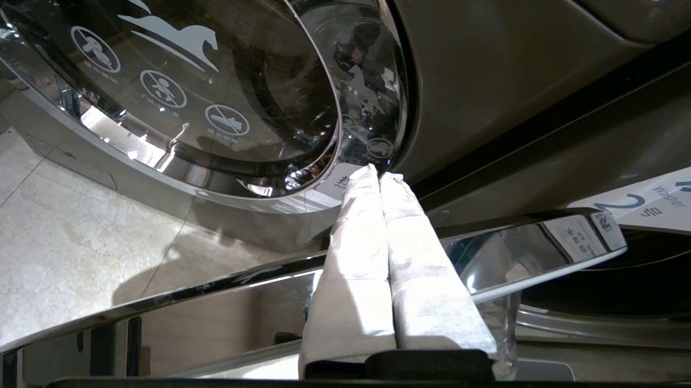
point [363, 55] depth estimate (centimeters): 28
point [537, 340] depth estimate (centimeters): 86
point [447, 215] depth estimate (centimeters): 53
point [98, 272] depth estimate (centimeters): 79
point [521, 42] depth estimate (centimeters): 23
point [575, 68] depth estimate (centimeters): 24
